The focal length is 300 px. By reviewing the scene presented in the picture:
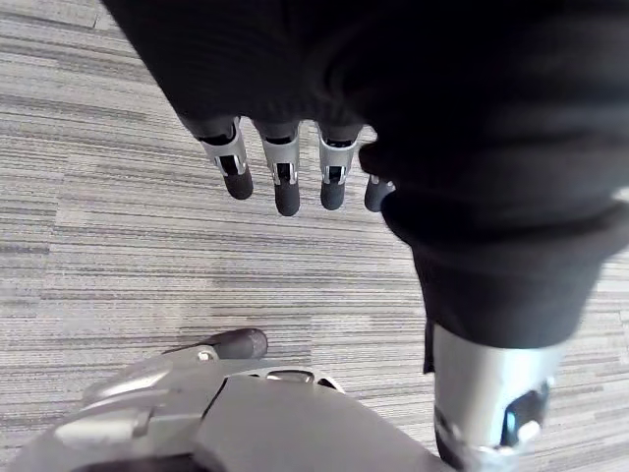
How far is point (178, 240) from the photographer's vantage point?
0.561 metres

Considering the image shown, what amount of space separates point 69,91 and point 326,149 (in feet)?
2.212

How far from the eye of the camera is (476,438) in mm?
83

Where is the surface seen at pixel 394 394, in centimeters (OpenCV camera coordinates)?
(14.8, 30.9, 61.5)

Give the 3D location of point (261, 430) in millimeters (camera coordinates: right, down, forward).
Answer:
(-23, 71, 114)

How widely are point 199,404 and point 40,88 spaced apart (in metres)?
0.722

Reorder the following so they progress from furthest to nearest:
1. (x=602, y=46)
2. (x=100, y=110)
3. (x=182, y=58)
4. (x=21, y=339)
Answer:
(x=100, y=110)
(x=21, y=339)
(x=182, y=58)
(x=602, y=46)

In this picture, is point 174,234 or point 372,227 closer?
point 174,234

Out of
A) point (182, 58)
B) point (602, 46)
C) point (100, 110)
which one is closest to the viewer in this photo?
point (602, 46)

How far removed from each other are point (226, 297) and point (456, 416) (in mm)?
531

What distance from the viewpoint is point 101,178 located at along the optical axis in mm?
546

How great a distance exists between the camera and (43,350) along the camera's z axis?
474mm

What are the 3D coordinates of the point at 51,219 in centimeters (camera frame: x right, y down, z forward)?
(-46.7, -4.4, 51.2)

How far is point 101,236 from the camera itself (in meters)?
0.527

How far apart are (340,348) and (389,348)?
0.111m

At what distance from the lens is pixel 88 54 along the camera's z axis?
0.583 meters

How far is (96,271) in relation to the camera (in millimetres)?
515

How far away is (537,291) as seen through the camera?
6.0 cm

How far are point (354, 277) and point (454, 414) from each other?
1.840 feet

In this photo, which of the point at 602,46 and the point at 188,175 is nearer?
the point at 602,46

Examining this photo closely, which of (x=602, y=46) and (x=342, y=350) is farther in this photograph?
(x=342, y=350)

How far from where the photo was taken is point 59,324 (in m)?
0.486

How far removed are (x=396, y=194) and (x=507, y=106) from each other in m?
0.030
